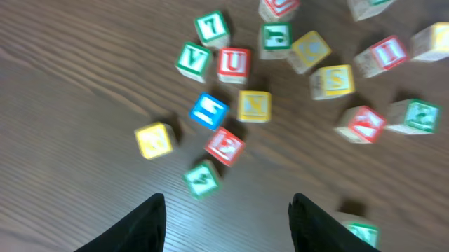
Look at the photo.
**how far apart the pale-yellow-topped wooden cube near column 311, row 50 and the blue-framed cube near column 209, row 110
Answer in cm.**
roughly 12.4 centimeters

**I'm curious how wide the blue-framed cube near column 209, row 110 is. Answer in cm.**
roughly 3.4 centimeters

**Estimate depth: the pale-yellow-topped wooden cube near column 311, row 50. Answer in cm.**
roughly 23.7 centimeters

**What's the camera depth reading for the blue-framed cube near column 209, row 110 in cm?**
roughly 23.7 centimeters

